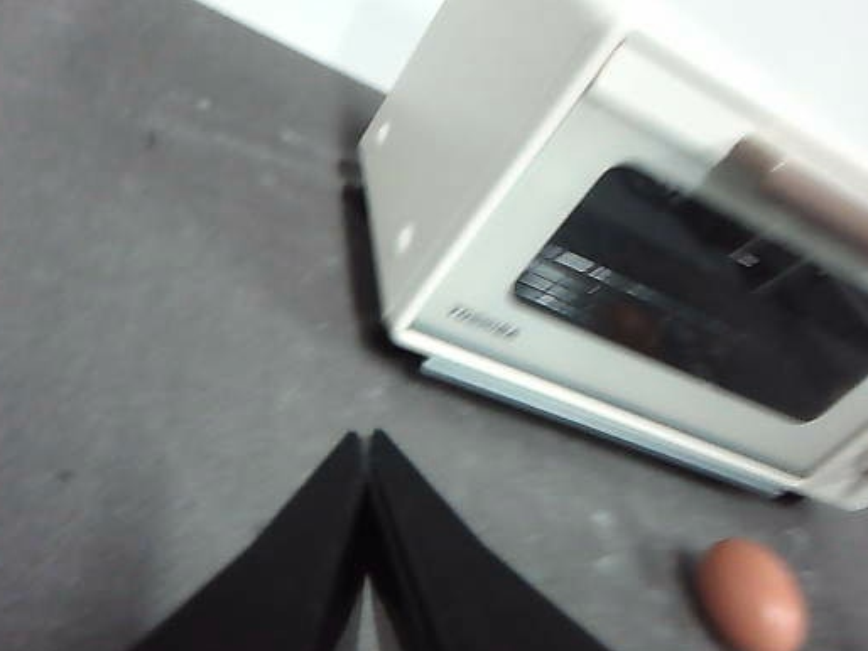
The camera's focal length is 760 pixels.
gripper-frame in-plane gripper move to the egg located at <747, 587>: right 186 millimeters, down 210 millimeters
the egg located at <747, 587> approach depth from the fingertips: 195 millimeters
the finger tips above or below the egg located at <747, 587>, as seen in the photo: above
